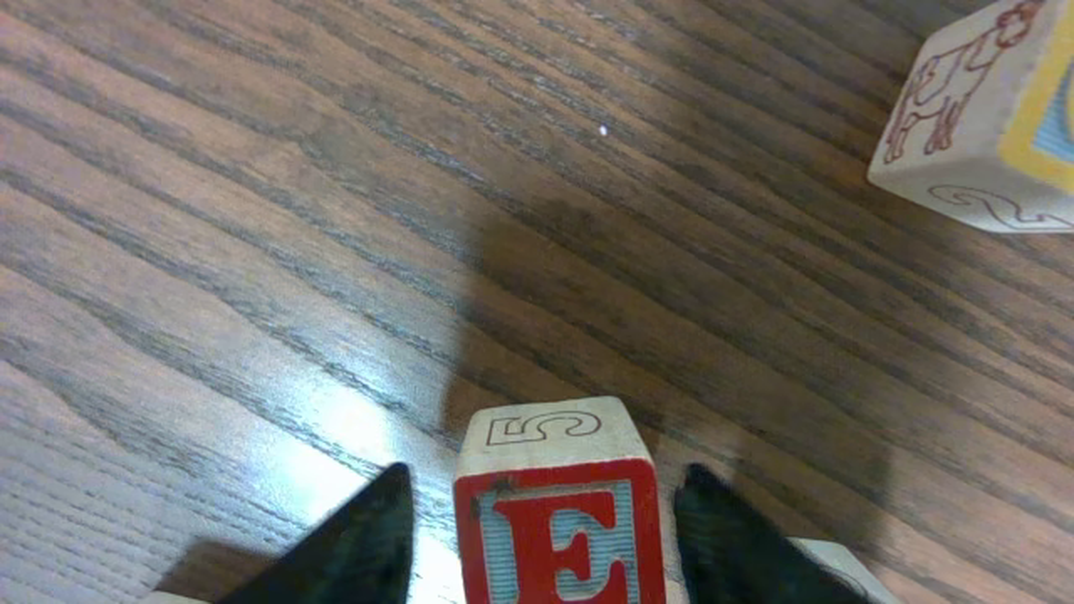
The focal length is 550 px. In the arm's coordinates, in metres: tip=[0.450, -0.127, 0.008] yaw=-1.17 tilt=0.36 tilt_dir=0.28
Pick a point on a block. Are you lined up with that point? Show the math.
Block: pixel (557, 514)
Spot straight below the gripper: (536, 495)
Gap right in the image ~ 0.002 m
Gap up in the image ~ 0.006 m (measured in the arm's xy plane; from this camera angle, the point appears below the landing spot)
Image right, in the arm's axes = (cos(yaw), sin(yaw)) = (cos(-1.17), sin(-1.17)) = (0.390, -0.921)
Image up, in the arm's axes = (-sin(yaw), cos(yaw)) = (0.921, 0.390)
Move = gap right * image right + gap up * image up = 0.002 * (0.390, -0.921) + 0.006 * (0.921, 0.390) = (0.006, 0.000) m
New position = tip + move = (0.450, -0.127) + (0.006, 0.000) = (0.456, -0.127) m
Length of the move = sqrt(0.006**2 + 0.000**2) = 0.006 m
Lined up (within 0.02 m)? 0.006 < 0.02, so yes
